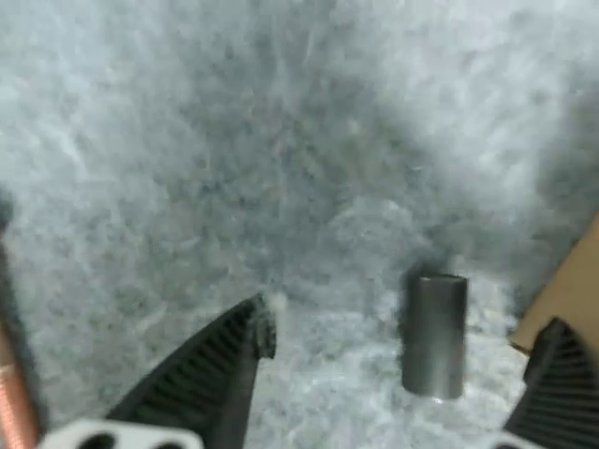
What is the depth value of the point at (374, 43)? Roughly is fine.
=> ~6 inches
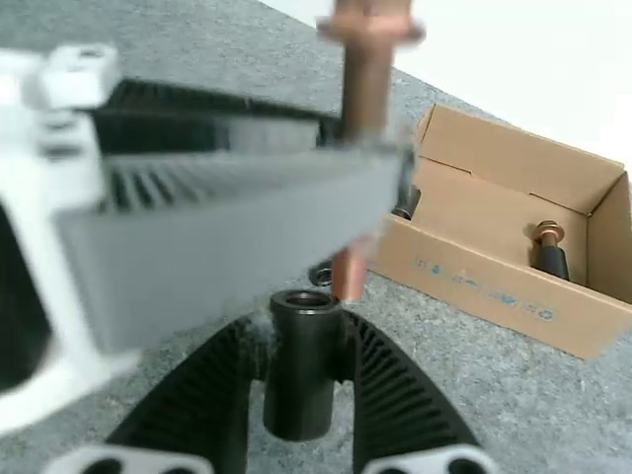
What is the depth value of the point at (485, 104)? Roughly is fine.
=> ~19 inches
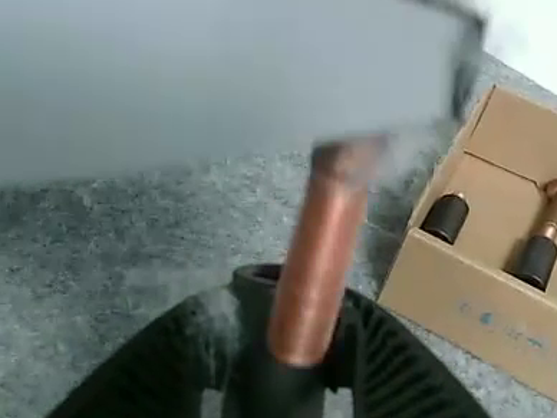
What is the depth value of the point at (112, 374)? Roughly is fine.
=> ~4 inches
